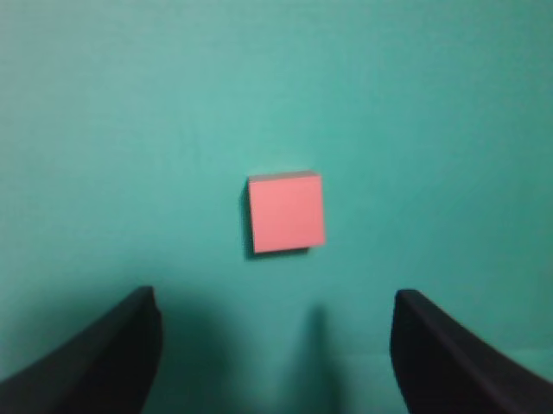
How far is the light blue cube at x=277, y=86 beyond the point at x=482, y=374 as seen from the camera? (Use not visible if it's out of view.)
not visible

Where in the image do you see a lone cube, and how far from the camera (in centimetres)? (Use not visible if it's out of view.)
x=287, y=212, 18 cm

